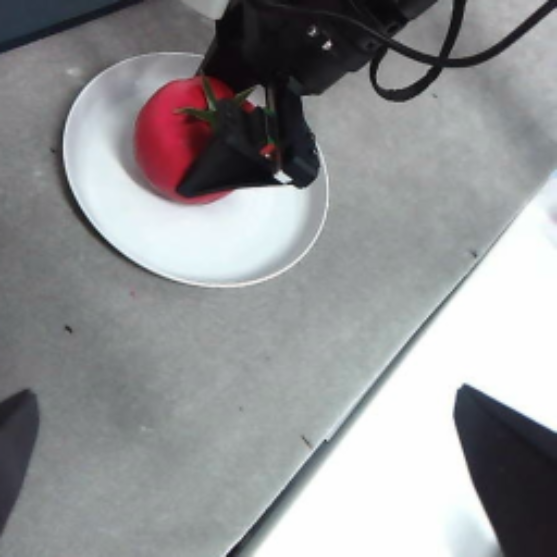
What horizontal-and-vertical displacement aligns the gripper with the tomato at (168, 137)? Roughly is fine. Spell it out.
five centimetres to the left; three centimetres up
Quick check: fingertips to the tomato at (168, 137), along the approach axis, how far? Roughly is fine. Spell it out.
twenty-four centimetres
